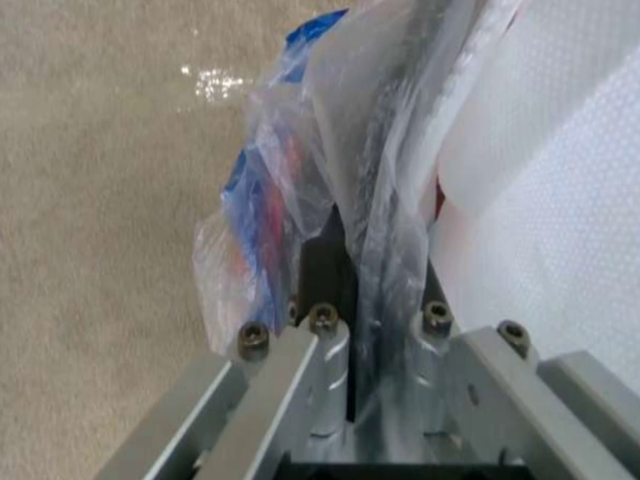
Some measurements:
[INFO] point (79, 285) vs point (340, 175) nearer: Point (340, 175)
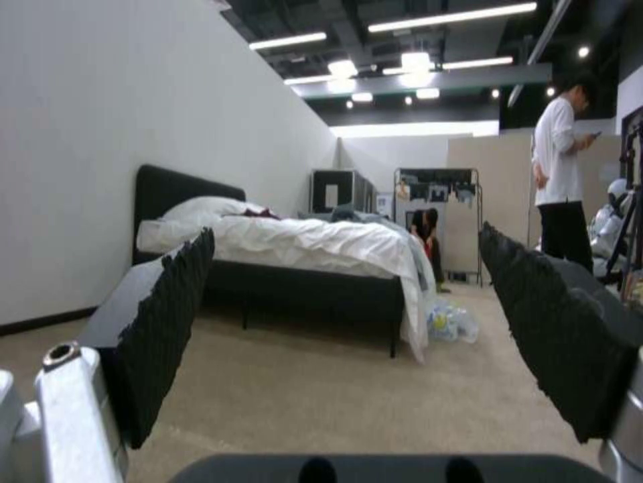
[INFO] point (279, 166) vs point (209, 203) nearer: Point (209, 203)
